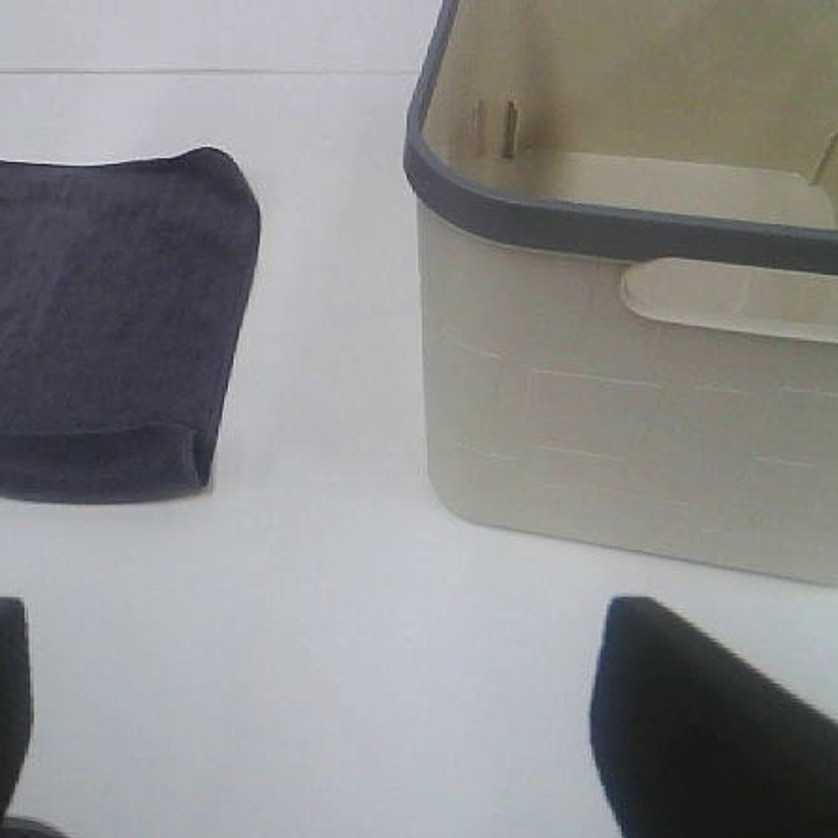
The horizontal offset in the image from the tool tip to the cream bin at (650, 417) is 133 mm to the right.
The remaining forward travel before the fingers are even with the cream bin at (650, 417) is 231 mm.
